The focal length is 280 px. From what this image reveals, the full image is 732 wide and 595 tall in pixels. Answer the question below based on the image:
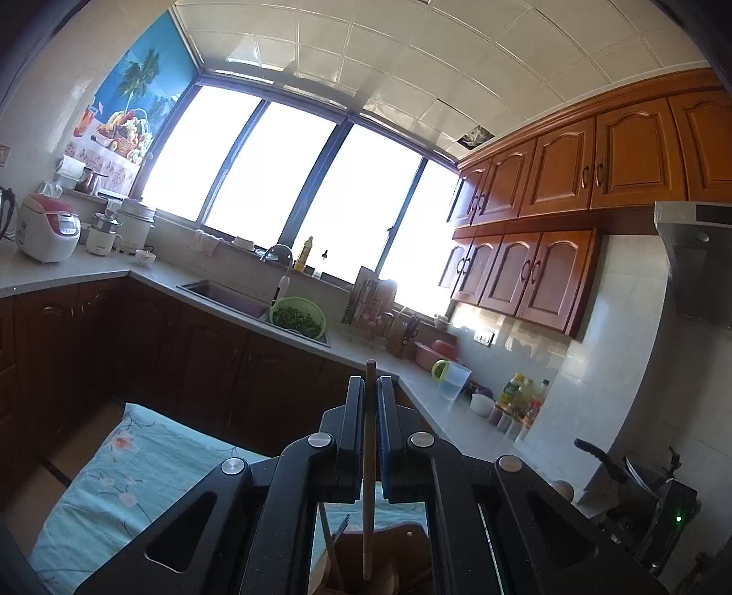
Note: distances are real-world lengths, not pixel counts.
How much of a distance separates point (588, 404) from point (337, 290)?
1.539 metres

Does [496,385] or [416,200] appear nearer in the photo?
[496,385]

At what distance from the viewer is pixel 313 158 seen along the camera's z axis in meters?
1.826

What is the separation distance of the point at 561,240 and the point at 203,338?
162.8 centimetres

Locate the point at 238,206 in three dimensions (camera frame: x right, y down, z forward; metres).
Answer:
(-0.930, -0.746, 1.768)

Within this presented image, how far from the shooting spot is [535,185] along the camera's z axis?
1.088 metres

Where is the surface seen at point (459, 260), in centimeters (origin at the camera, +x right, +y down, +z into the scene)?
(62.0, -35.9, 190.2)

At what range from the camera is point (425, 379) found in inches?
58.56

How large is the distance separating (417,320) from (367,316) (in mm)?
344

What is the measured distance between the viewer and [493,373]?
1.570 metres

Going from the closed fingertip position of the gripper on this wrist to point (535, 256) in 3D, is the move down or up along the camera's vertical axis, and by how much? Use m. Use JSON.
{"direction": "up", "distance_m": 0.293}

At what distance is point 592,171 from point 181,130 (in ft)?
8.370

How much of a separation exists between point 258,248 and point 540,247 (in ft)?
5.598

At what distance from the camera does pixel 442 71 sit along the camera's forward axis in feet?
3.399

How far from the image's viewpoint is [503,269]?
1.384 meters

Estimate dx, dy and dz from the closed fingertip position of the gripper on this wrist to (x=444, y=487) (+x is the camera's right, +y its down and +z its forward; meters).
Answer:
(0.019, 0.008, -0.072)

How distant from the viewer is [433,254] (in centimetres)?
217.3

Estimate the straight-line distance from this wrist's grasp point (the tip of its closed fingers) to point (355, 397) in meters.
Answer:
0.030

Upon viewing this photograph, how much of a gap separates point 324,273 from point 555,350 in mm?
1526

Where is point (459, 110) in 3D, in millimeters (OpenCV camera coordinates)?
(523, -1185, 1312)

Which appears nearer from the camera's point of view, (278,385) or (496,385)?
(278,385)

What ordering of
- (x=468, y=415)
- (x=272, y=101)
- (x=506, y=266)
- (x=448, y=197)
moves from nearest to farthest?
(x=468, y=415), (x=506, y=266), (x=272, y=101), (x=448, y=197)

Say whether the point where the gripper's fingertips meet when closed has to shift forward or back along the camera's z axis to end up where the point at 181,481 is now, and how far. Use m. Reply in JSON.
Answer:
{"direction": "forward", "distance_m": 0.172}

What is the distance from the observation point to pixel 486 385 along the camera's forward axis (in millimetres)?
1591

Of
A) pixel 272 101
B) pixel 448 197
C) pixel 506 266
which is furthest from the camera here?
pixel 448 197

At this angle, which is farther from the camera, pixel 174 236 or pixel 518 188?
pixel 174 236

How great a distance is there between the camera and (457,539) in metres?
0.043
